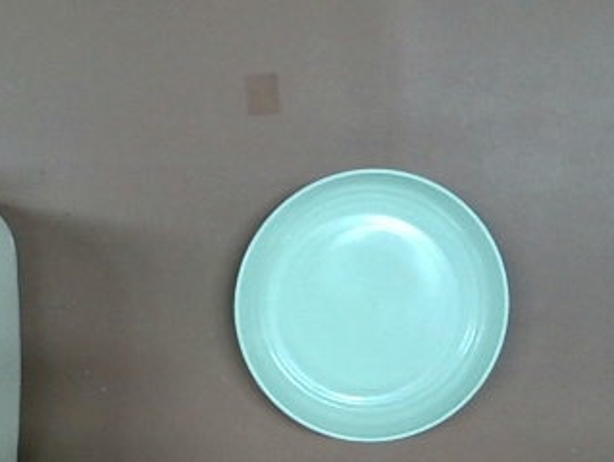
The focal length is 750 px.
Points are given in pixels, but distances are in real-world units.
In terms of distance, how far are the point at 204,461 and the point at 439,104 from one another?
32.1 centimetres

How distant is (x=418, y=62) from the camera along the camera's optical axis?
56.8 centimetres

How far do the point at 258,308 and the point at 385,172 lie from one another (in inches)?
5.28

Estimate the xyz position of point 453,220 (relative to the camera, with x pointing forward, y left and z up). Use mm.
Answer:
(552, -106, 7)

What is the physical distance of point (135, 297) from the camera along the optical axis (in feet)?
1.819

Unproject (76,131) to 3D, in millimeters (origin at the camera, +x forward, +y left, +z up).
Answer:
(552, 170, 72)

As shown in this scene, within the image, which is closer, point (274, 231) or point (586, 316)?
point (274, 231)

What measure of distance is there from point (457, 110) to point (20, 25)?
325 mm

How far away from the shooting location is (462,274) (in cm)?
55.8

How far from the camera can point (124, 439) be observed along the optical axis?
1.816 ft

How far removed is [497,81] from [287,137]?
0.525 feet

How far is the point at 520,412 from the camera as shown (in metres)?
0.572

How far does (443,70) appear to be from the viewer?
0.569 metres

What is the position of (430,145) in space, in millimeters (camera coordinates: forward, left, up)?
(568, -91, 62)

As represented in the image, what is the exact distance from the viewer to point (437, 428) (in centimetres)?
56.8

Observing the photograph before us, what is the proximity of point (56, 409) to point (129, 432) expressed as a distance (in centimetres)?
5.9

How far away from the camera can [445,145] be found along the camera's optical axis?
1.867ft

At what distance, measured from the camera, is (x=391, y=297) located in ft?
1.834

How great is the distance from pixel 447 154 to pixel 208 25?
19.9 centimetres
